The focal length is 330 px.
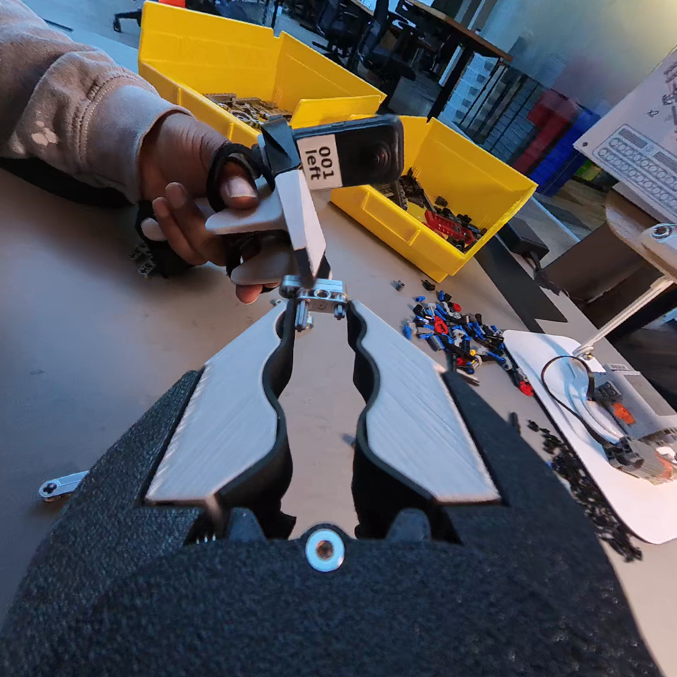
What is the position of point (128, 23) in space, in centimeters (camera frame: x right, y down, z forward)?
(-159.2, -238.0, 241.5)

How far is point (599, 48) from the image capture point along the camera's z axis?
3.686 m

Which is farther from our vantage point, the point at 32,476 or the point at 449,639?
the point at 32,476

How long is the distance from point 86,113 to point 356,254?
0.867ft

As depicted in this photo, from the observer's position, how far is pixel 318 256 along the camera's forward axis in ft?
0.508

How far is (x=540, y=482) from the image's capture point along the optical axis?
0.223 ft

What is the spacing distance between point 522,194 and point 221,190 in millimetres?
547

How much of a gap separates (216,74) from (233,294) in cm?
41.3

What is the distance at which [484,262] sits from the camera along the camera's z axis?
52.9 centimetres

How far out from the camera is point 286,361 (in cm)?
10.3

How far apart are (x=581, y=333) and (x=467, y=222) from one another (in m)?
0.254

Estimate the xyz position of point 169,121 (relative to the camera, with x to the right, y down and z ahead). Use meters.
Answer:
(-0.114, -0.145, 0.215)

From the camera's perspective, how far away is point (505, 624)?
1.79 inches

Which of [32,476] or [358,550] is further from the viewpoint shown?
[32,476]

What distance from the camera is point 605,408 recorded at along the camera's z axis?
36.7 centimetres

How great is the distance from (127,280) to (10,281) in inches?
2.54

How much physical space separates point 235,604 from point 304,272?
0.403 ft

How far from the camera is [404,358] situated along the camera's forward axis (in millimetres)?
102

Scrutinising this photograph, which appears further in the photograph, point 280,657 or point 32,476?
point 32,476

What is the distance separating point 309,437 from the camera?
0.219 meters

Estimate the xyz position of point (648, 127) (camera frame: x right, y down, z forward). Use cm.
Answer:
(25.7, -17.6, 28.7)
